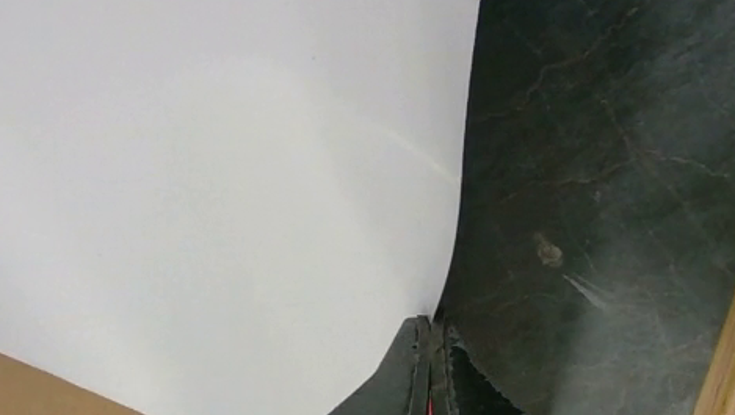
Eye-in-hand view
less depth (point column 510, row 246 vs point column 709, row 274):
point column 709, row 274
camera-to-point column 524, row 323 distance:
19.0cm
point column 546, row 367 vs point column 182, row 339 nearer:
point column 546, row 367
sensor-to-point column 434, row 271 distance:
20.1cm
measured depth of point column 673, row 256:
16.4cm
